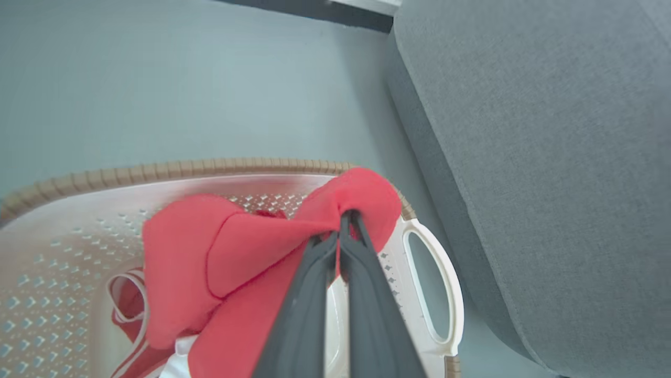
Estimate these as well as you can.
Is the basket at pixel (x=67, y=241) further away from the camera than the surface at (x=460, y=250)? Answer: No.
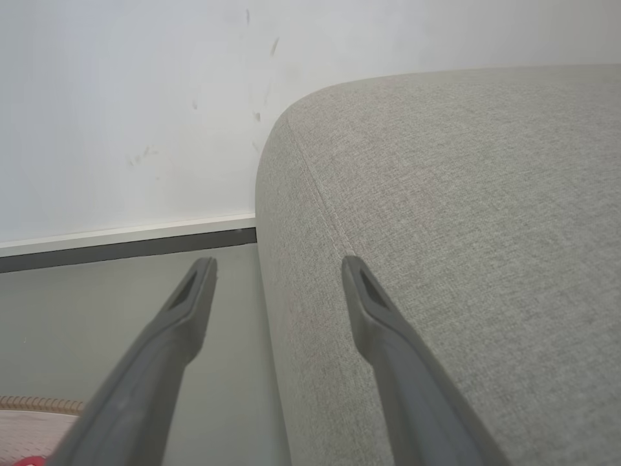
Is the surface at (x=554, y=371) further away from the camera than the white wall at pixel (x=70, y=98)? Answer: No.
